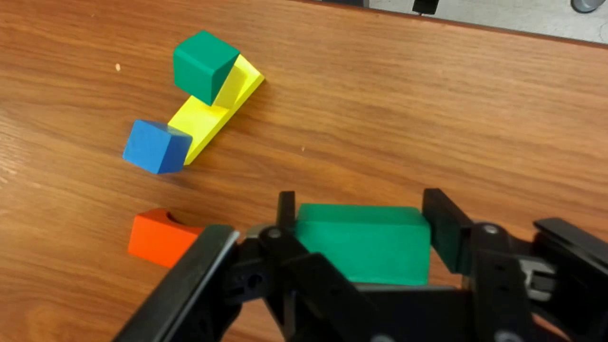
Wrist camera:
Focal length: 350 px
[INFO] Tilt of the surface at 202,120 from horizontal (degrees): 4
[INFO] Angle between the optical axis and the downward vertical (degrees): 11
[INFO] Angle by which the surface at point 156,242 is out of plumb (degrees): 86
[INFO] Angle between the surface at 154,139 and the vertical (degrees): 88
